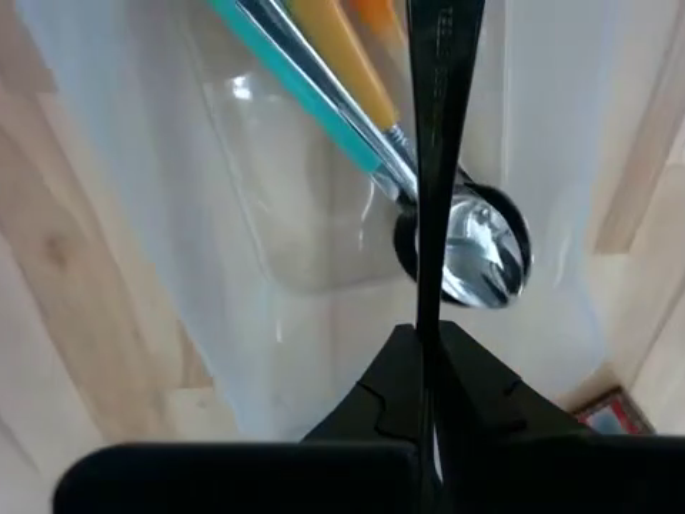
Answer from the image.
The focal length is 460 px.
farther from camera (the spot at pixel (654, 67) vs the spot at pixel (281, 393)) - The spot at pixel (281, 393)
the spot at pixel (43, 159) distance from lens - 0.192 m
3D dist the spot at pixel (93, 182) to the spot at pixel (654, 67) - 0.244 m
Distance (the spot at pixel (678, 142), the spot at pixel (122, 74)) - 0.247 m
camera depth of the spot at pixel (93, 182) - 0.199 m
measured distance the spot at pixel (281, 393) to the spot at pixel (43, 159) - 0.175 m
